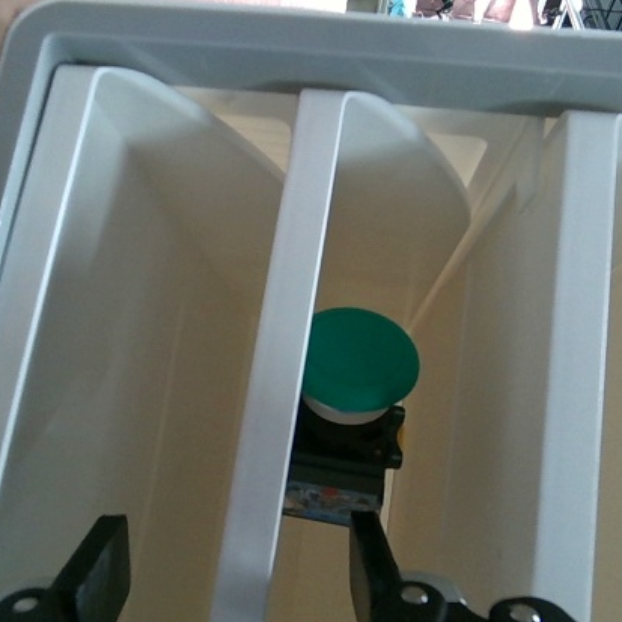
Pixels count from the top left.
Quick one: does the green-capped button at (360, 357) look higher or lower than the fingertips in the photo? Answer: higher
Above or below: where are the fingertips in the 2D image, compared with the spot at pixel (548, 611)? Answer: above
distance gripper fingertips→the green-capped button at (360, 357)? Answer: 62 millimeters
